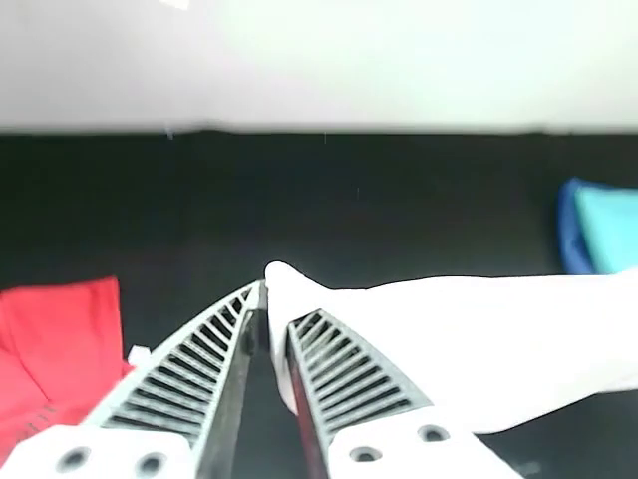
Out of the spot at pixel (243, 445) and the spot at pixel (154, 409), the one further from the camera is the spot at pixel (243, 445).
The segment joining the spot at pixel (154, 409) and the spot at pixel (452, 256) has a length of 19.1in.
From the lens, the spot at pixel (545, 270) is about 20.1in away.
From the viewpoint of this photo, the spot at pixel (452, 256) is 20.9in away.
